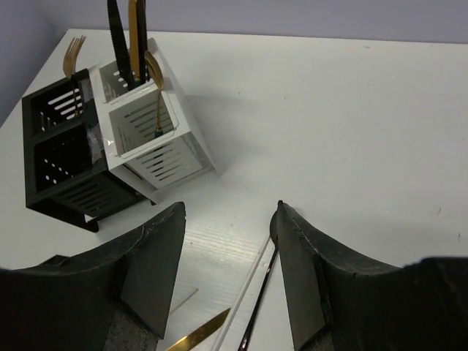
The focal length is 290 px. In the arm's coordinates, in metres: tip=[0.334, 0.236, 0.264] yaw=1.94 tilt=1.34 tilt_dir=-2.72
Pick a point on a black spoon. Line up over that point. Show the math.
Black spoon: pixel (249, 333)
Going straight down, the gripper lands at: (279, 273)
Offset right in the picture ≈ -0.041 m
Offset up in the picture ≈ -0.069 m
Picture right, in the arm's axes = (cos(yaw), sin(yaw)) = (cos(1.94), sin(1.94)) = (-0.361, 0.933)
Picture up, in the arm's axes = (-sin(yaw), cos(yaw)) = (-0.933, -0.361)
Move = offset right * picture right + offset up * picture up = -0.041 * (-0.361, 0.933) + (-0.069) * (-0.933, -0.361) = (0.079, -0.013) m
Target = tip + move = (0.334, 0.236) + (0.079, -0.013) = (0.413, 0.223) m
Distance to move = sqrt(0.079^2 + (-0.013)^2) = 0.080 m
Lined up to begin with (within 0.02 m)? 0.080 >= 0.02, so no
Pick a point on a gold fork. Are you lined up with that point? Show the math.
Gold fork: pixel (74, 49)
Going straight down, the gripper lands at: (279, 273)
Offset right in the picture ≈ -0.252 m
Offset up in the picture ≈ 0.282 m
Picture right, in the arm's axes = (cos(yaw), sin(yaw)) = (cos(1.94), sin(1.94)) = (-0.361, 0.933)
Picture up, in the arm's axes = (-sin(yaw), cos(yaw)) = (-0.933, -0.361)
Move = offset right * picture right + offset up * picture up = -0.252 * (-0.361, 0.933) + 0.282 * (-0.933, -0.361) = (-0.172, -0.337) m
Target = tip + move = (0.334, 0.236) + (-0.172, -0.337) = (0.162, -0.101) m
Distance to move = sqrt((-0.172)^2 + (-0.337)^2) = 0.378 m
Lined up (within 0.02 m)? 0.378 >= 0.02, so no
